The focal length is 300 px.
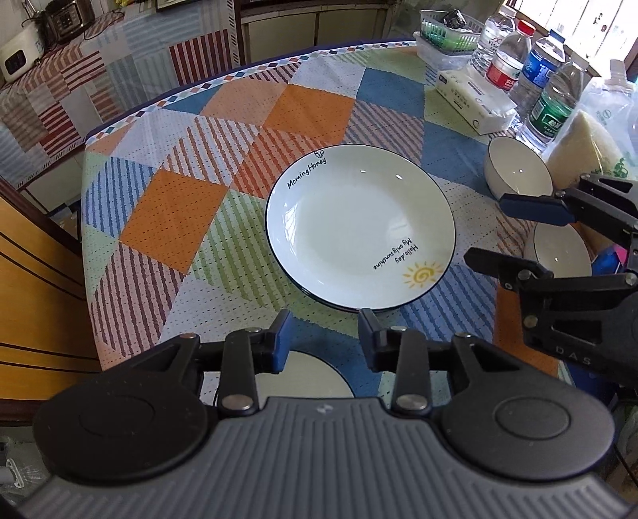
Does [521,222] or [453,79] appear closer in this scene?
[521,222]

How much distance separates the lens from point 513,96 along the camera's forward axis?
0.429 metres

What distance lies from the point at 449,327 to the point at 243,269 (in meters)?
0.245

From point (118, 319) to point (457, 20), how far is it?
2.829ft

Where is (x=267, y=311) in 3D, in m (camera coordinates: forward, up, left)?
(0.311, -0.069, 0.060)

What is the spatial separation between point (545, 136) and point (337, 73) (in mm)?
405

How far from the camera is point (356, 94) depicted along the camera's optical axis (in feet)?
1.562

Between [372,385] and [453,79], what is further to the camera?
[453,79]

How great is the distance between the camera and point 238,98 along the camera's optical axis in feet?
1.504

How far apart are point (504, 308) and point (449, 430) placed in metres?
0.337

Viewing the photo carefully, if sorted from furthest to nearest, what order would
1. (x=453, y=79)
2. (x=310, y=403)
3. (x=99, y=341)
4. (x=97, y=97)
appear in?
(x=97, y=97) → (x=453, y=79) → (x=99, y=341) → (x=310, y=403)

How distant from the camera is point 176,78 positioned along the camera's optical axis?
1012mm

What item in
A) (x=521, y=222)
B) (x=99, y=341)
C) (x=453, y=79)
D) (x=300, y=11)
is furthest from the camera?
(x=300, y=11)

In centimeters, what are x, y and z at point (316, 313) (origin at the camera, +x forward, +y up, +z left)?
(31.4, -7.1, 0.7)

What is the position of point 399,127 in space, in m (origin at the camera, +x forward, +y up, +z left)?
(0.445, 0.193, -0.123)

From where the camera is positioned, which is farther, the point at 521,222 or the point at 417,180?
the point at 521,222

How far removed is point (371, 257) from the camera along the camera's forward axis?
1.032 feet

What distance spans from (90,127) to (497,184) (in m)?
1.458

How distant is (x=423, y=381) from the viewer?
69 millimetres

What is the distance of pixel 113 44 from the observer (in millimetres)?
711

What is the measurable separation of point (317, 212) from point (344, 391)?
0.194 m

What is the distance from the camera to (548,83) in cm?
33.0

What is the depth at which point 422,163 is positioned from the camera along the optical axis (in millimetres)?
414
